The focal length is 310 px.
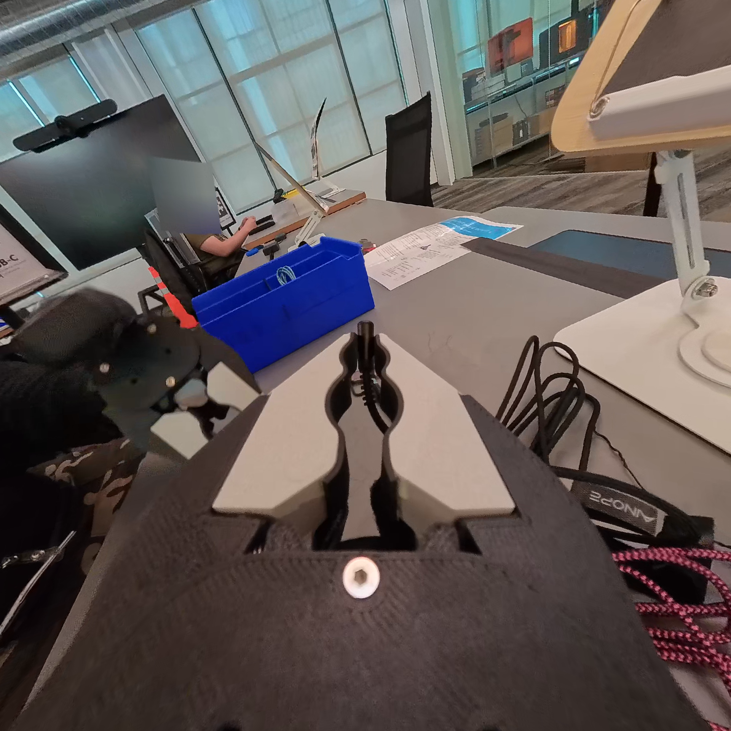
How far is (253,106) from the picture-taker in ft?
13.301

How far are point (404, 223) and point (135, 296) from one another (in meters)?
4.795

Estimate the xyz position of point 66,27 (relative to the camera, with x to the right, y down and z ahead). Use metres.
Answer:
(-2.824, -3.194, 2.896)

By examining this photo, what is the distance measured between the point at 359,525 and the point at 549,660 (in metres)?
0.198

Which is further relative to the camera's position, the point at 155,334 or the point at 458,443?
the point at 155,334

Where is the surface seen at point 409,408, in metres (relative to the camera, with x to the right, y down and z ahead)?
(0.013, 0.013, 0.090)

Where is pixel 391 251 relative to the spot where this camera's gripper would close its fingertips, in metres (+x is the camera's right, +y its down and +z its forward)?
(0.060, -0.245, 0.546)

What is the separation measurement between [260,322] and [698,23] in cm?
44.3

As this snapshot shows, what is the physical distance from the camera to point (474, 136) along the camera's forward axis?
176.89 inches

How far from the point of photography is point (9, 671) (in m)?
0.250

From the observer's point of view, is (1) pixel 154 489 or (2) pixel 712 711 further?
(1) pixel 154 489

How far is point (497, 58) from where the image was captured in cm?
401.4

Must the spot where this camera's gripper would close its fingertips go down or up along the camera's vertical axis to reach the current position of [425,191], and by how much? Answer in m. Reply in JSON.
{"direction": "up", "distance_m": 0.778}

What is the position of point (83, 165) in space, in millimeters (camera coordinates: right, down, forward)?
(-2605, -1843, 2830)

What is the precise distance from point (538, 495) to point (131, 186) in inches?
162.13

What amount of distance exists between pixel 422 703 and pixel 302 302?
1.445 feet

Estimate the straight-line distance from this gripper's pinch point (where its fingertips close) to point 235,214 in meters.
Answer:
5.306

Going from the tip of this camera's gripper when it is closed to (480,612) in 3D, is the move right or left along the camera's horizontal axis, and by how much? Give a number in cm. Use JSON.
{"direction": "right", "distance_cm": 1.7}

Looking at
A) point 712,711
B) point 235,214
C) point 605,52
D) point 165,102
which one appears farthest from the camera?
point 235,214

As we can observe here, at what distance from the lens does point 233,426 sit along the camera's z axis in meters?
0.083

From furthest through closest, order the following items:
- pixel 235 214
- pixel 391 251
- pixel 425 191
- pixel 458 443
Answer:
pixel 235 214 → pixel 425 191 → pixel 391 251 → pixel 458 443

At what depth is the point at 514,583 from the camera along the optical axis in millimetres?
49

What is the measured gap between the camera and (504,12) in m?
3.924

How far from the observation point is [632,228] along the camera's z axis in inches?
16.62

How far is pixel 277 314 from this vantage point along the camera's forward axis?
0.438 meters

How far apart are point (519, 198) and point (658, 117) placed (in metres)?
3.511

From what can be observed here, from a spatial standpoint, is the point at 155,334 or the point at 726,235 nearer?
the point at 155,334
